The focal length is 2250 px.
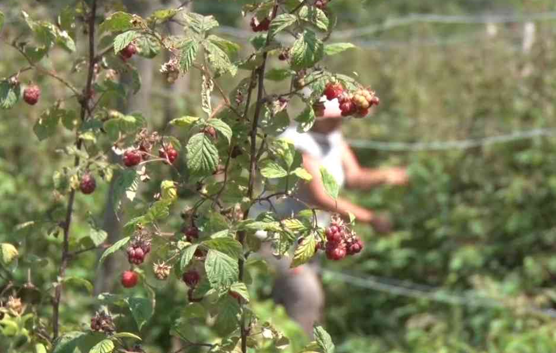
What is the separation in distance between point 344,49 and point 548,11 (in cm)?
1092

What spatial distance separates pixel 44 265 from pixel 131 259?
1198mm

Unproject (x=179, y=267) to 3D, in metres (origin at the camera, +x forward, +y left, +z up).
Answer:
(3.94, 0.17, -0.16)

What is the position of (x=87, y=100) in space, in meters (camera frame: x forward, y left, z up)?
(4.91, 0.42, 0.17)

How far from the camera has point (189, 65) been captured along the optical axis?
373 cm

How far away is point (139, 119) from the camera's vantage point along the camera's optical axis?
4.74 meters

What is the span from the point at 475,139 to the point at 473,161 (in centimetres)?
35

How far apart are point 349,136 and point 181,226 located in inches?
477

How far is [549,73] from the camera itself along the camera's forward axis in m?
12.8

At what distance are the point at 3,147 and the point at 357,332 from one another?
2.34 metres

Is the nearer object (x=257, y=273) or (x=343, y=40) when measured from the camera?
(x=257, y=273)

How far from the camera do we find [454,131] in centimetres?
1377

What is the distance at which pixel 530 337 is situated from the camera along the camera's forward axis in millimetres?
10067

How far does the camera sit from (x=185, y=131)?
175 inches

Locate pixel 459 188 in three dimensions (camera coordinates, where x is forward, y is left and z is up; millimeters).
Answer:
(13170, -1062, -71)

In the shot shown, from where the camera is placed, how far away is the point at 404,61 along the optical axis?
65.2ft

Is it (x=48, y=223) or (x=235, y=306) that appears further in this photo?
(x=48, y=223)

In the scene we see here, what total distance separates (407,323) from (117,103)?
4181 mm

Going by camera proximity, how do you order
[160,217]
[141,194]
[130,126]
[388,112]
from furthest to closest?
[388,112] → [141,194] → [130,126] → [160,217]

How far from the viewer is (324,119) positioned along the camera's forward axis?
10.5 m

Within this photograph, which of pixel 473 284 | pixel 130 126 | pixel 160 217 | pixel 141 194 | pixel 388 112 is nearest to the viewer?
pixel 160 217

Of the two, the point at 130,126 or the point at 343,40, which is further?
the point at 343,40

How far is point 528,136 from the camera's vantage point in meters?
12.3
